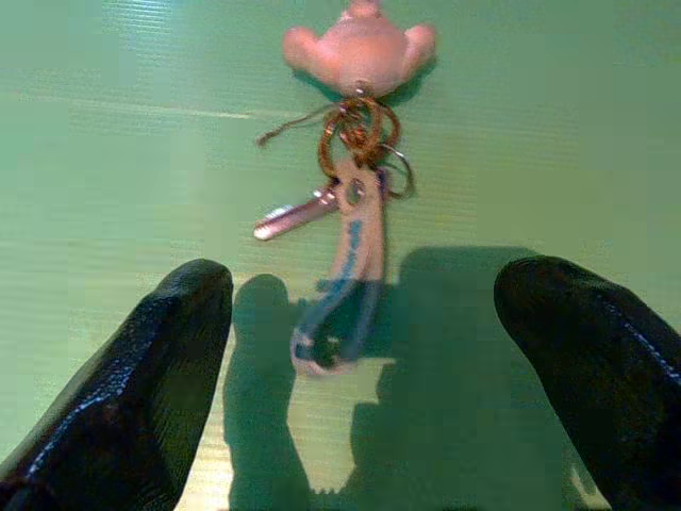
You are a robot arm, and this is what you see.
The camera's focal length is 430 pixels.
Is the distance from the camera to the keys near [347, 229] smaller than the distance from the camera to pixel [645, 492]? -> No
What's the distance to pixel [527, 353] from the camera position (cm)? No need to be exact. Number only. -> 9
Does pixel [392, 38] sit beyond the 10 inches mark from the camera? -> No
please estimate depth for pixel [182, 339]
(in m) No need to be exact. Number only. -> 0.07
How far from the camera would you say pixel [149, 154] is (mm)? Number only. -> 132
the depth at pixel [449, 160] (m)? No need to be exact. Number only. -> 0.13
